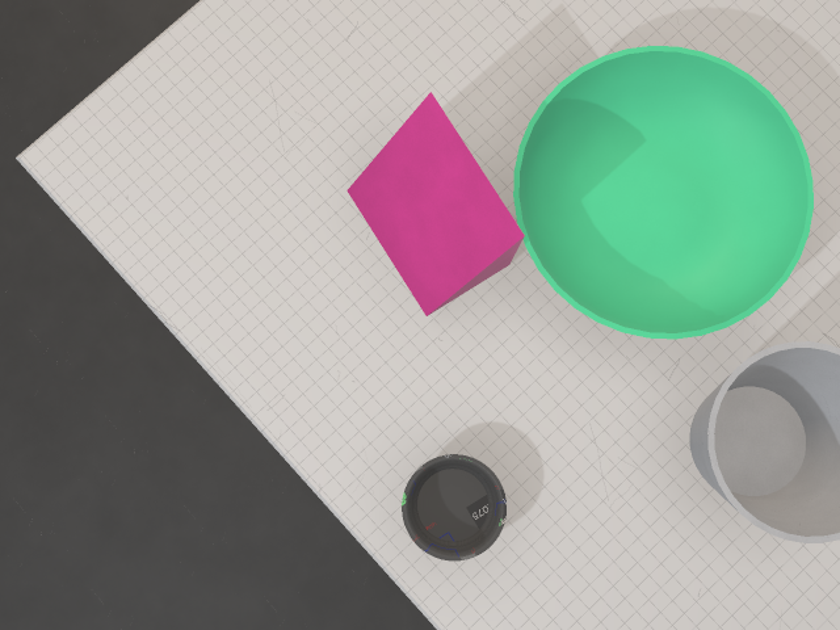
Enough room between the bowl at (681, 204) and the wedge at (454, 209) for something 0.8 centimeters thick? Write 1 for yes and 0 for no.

0

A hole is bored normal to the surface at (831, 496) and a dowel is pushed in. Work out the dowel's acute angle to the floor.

10 degrees

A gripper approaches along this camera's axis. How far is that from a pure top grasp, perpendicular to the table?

7 degrees

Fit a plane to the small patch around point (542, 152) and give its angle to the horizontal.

48 degrees

